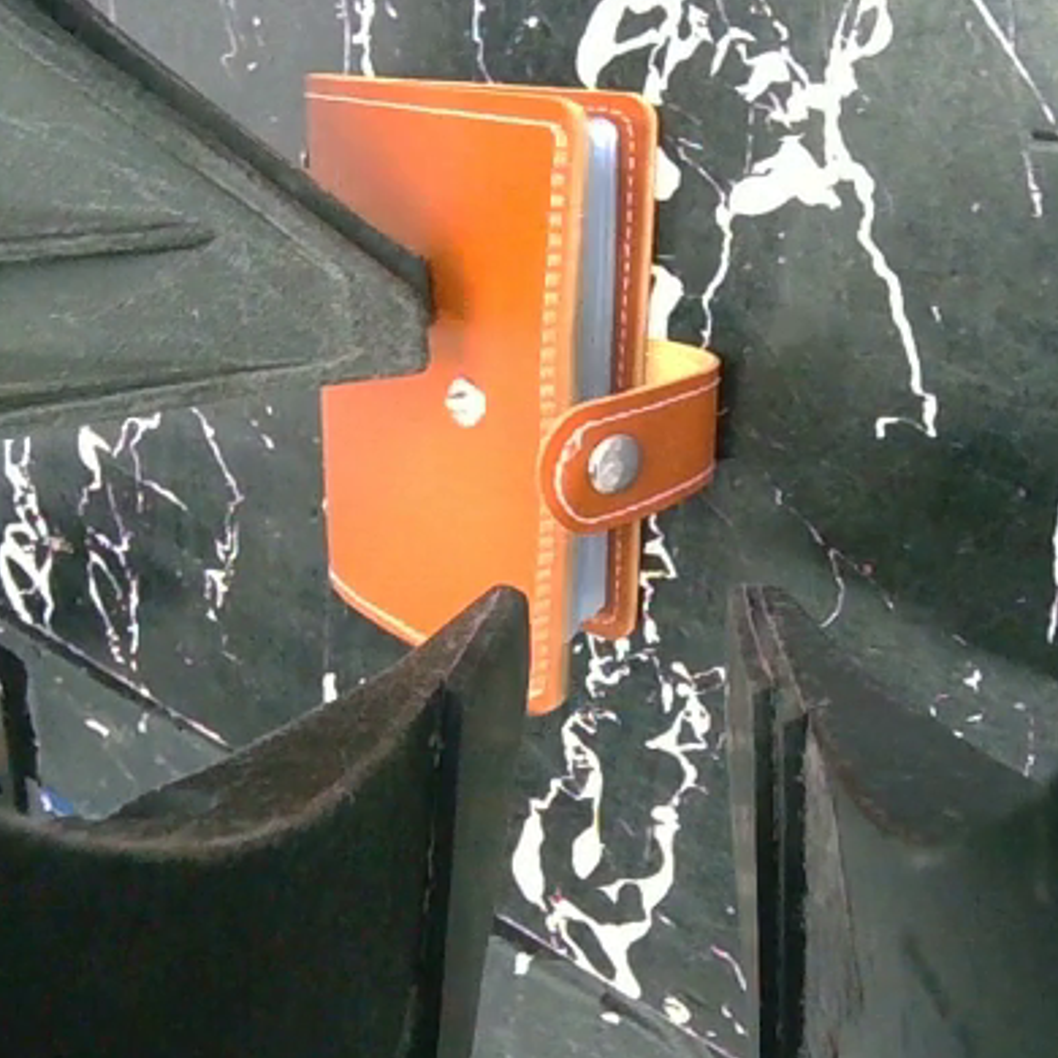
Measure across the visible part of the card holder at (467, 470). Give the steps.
Real size ≈ 10.3 cm
Edge pixels: (505, 87), (534, 713)
Apparent size = √((534 − 505)² + (713 − 87)²) = 627 px
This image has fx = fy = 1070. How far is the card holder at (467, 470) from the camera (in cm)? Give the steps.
Distance from the camera = focal length × real size / apparent size = 1070 × 10.3 / 627 = 17.6 cm
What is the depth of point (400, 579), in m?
0.21
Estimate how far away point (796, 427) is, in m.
0.18
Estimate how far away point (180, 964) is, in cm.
5.0
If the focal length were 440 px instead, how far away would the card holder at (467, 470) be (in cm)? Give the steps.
Distance from the camera = focal length × real size / apparent size = 440 × 10.3 / 627 = 7.2 cm
